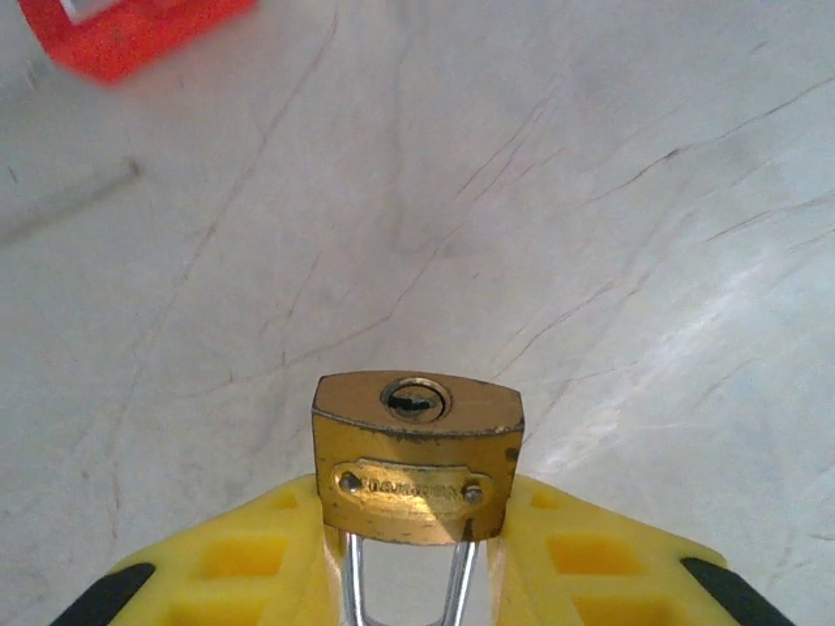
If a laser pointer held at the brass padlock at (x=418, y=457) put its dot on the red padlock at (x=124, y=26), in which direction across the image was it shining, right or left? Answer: Left.
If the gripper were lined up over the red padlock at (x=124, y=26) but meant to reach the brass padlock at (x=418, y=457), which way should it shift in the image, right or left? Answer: Right.
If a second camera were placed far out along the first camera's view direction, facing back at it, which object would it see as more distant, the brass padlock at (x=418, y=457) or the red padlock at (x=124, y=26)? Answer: The brass padlock.
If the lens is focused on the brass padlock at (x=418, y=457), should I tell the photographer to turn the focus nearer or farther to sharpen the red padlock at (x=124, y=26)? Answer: Farther.
